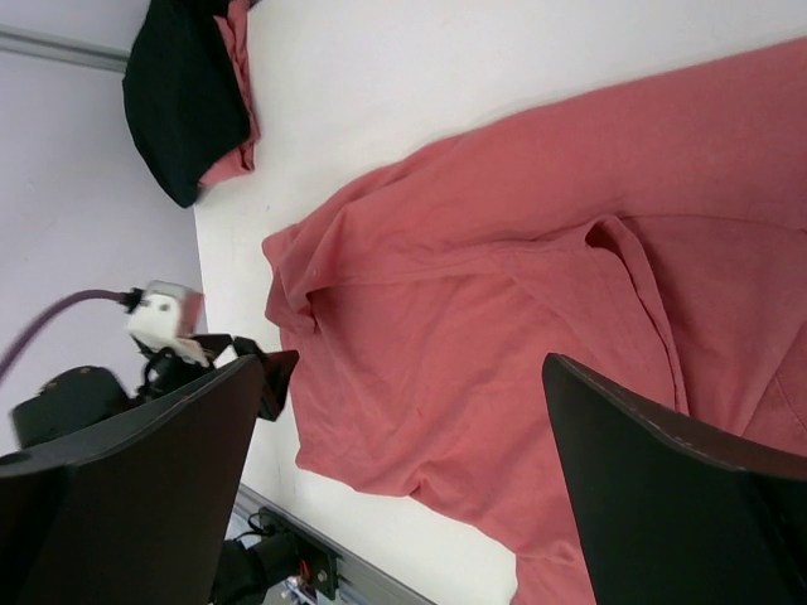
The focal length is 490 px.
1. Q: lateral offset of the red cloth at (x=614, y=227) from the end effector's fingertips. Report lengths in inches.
Right: 5.4 in
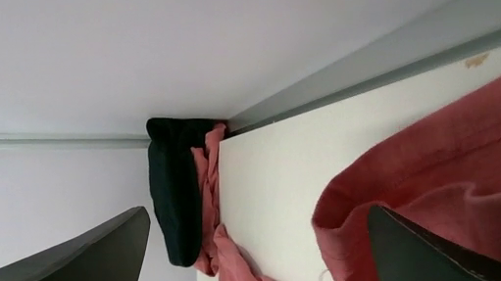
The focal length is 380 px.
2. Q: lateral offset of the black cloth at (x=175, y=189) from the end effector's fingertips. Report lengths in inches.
Left: 4.7 in
